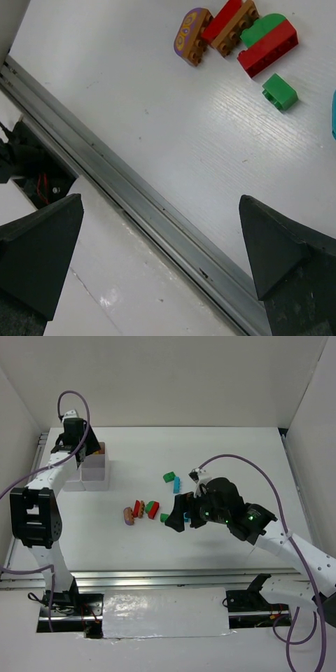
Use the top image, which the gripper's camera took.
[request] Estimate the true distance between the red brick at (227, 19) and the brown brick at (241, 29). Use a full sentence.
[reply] The real-world distance between the red brick at (227, 19) and the brown brick at (241, 29) is approximately 2.0 centimetres.
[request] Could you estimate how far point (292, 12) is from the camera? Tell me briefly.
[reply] The range from the camera to point (292, 12) is 31.4 centimetres.
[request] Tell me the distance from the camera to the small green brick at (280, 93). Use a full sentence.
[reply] Seen from the camera, the small green brick at (280, 93) lies at a depth of 28.9 centimetres.
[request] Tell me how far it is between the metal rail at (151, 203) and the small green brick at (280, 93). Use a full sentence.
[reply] The Euclidean distance from the metal rail at (151, 203) to the small green brick at (280, 93) measures 23.2 centimetres.
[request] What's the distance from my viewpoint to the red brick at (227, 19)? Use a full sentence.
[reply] From the viewpoint of this photo, the red brick at (227, 19) is 32.0 centimetres away.
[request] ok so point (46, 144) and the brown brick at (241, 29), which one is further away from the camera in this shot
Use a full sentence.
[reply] Of point (46, 144) and the brown brick at (241, 29), the camera is farther from point (46, 144).
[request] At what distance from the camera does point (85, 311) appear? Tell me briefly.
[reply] Point (85, 311) appears at a camera distance of 46.1 centimetres.
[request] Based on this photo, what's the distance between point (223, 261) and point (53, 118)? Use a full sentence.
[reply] Measured in 3D, the distance from point (223, 261) to point (53, 118) is 40.0 centimetres.
